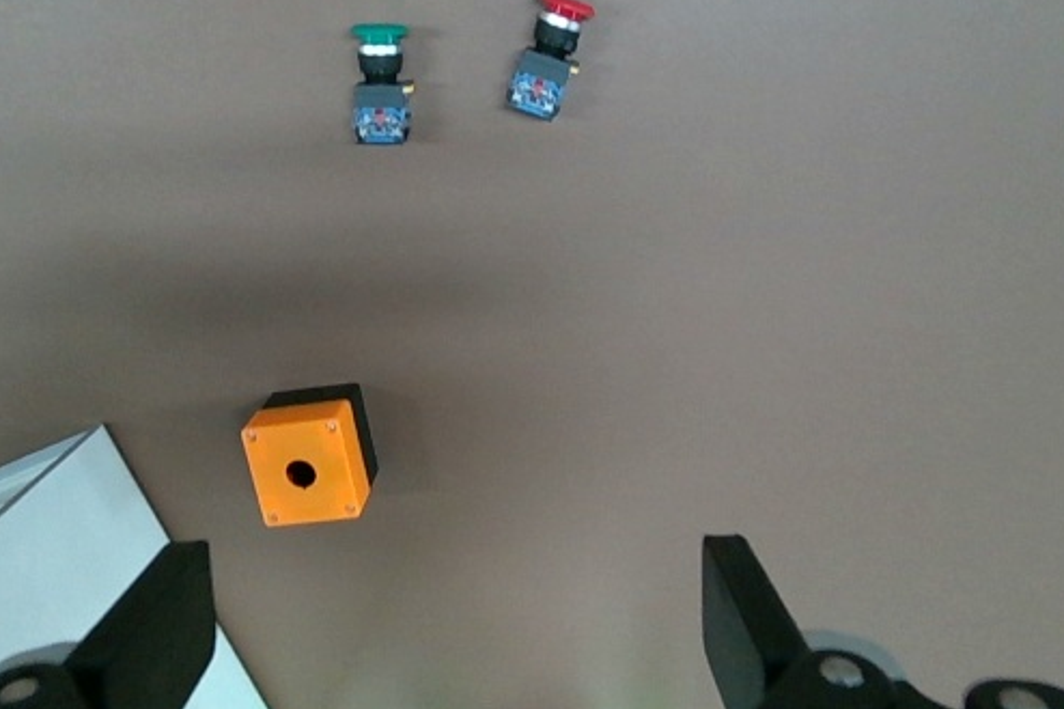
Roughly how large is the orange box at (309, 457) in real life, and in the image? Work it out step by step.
Real span ≈ 9.3 cm
Endpoints: (301, 391), (317, 520)
Apparent span = sqrt((317 - 301)^2 + (520 - 391)^2) = 130 px
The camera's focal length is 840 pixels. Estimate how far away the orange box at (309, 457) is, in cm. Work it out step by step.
Depth = focal length * real span / apparent span = 840 * 9.3 / 130 = 60.1 cm
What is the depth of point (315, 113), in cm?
58.3
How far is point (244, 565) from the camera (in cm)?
68.3
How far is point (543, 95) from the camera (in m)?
0.55
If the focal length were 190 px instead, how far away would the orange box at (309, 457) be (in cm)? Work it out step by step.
Depth = focal length * real span / apparent span = 190 * 9.3 / 130 = 13.6 cm
